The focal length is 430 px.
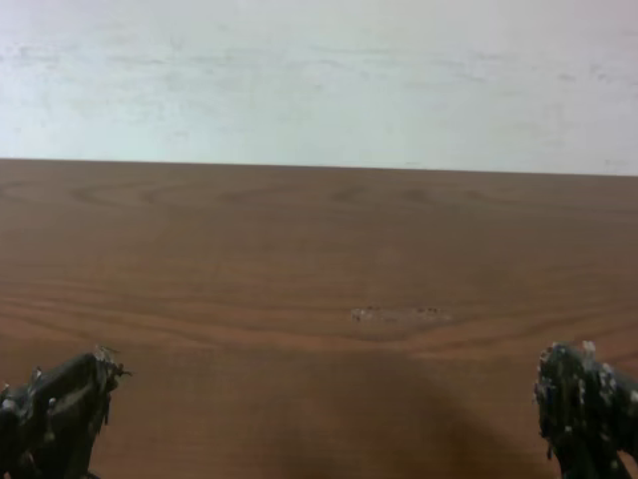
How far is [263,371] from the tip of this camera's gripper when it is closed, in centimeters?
22.6

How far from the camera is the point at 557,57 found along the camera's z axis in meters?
0.528

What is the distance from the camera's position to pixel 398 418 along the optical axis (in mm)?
278

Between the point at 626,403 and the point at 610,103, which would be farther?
the point at 610,103

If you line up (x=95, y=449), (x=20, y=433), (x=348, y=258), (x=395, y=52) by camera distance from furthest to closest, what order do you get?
(x=395, y=52) → (x=348, y=258) → (x=95, y=449) → (x=20, y=433)

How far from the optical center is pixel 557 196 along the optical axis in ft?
1.793

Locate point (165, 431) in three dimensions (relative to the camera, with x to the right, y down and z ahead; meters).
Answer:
(-0.096, 0.120, 0.267)

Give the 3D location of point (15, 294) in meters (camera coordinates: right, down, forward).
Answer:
(-0.267, 0.049, 0.374)

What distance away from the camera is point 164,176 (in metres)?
0.585

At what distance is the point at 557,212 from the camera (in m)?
0.513

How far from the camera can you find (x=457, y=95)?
0.556m

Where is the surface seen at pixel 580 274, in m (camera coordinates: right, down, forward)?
(0.248, 0.033, 0.409)

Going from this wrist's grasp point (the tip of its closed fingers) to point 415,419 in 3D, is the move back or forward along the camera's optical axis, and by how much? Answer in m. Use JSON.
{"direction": "forward", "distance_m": 0.182}

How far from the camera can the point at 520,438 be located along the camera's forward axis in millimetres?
267

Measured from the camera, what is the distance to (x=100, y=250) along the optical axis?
434mm

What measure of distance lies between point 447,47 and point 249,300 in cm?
39.3

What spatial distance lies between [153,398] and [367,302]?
18.2 cm

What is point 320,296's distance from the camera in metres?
0.380

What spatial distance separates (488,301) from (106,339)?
31.5 centimetres

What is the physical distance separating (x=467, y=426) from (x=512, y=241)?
24.4 cm

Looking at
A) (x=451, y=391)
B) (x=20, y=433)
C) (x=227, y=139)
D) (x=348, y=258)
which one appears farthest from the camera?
(x=227, y=139)

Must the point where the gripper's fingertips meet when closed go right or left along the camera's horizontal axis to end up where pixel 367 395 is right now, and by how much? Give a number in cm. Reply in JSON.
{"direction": "right", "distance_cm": 3.4}

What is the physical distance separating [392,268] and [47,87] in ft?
1.710

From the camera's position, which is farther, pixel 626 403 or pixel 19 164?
pixel 19 164

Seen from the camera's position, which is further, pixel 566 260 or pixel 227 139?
pixel 227 139

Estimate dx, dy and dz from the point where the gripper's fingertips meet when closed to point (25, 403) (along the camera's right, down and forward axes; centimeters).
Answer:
(-4.8, -0.7, -2.4)

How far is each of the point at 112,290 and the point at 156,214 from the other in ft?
0.448
